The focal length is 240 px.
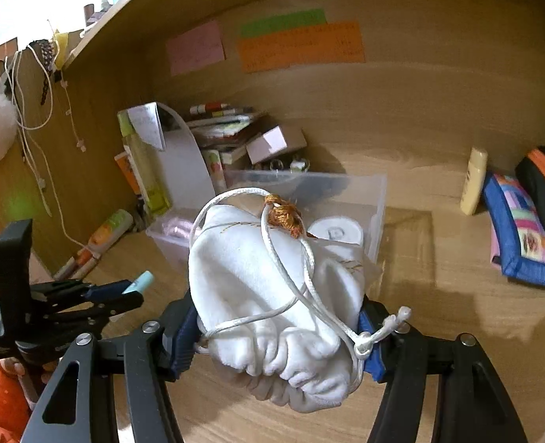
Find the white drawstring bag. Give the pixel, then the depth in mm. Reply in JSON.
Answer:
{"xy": [278, 292], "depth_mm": 86}

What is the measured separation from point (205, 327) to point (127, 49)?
0.571 metres

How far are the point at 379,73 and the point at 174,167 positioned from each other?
1.210 feet

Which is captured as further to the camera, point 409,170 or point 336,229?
point 409,170

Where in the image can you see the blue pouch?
[526, 232]

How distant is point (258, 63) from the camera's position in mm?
345

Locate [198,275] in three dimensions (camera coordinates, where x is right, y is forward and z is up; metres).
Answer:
(-0.029, 0.092, -0.021)

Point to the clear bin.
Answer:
[377, 193]

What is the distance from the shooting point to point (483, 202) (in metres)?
0.291

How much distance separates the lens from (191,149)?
1.154ft

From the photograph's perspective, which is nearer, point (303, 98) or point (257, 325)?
point (257, 325)

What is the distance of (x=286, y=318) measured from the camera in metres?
0.082

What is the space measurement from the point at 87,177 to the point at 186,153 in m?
0.226

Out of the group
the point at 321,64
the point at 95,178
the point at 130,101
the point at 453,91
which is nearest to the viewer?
the point at 453,91

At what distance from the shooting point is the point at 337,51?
0.281 meters

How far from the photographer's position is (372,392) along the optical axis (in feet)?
0.492

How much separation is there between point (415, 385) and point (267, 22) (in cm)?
43.4

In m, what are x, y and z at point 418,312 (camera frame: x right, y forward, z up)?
(0.144, 0.197, -0.090)

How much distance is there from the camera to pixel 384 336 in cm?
7.0

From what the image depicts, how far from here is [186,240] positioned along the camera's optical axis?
9.42 inches
